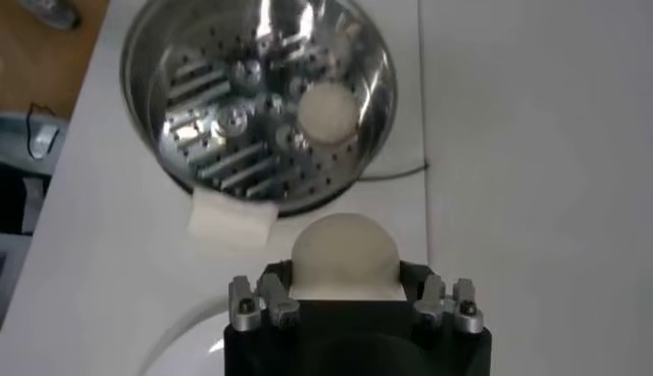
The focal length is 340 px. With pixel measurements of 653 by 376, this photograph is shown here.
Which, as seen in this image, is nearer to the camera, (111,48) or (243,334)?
(243,334)

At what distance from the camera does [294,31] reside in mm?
464

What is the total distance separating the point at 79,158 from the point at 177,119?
8.82 inches

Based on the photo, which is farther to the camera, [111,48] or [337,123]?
[111,48]

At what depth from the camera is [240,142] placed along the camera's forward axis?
1.347 feet

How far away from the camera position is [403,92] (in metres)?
0.66

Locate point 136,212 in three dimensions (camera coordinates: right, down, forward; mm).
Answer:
(-291, 34, 498)

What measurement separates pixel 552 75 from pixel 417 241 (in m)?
0.53

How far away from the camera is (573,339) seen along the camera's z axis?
1.922 ft

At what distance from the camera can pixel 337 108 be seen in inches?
15.84

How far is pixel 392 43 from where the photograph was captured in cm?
68.6

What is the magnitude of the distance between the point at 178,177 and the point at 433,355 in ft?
1.05

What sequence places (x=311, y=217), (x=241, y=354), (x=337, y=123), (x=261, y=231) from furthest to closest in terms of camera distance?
(x=311, y=217) → (x=337, y=123) → (x=261, y=231) → (x=241, y=354)

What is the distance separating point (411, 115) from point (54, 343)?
25.85 inches

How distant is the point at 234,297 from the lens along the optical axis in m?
0.16

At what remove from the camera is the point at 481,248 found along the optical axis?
1.958ft

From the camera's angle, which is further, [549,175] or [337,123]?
[549,175]

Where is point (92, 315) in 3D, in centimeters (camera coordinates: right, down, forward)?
(-32.3, 17.0, 44.9)

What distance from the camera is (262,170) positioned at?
40.8 cm

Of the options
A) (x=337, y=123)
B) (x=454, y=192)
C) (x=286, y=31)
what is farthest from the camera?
(x=454, y=192)

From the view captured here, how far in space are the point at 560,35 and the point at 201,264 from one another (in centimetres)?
93.8

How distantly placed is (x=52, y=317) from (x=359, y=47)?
539 mm

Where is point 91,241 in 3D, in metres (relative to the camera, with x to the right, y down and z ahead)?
(-0.342, 0.075, 0.474)
